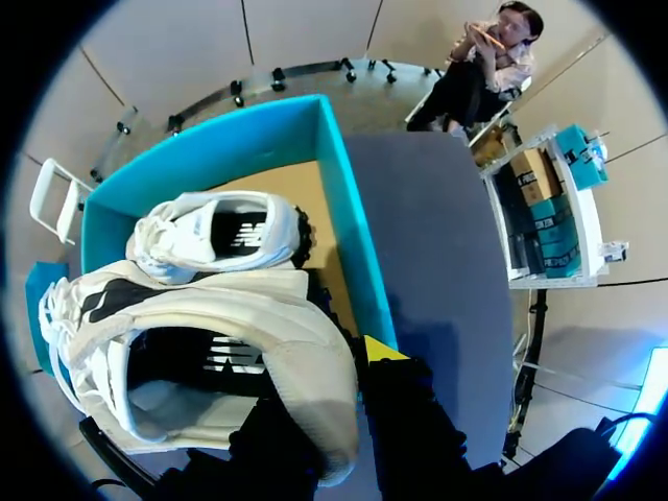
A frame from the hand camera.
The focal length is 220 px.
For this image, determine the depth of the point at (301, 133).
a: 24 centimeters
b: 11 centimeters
a
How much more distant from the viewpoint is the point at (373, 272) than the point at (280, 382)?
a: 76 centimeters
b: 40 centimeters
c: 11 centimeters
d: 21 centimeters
c
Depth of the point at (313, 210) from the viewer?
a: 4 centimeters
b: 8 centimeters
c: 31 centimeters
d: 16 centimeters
c
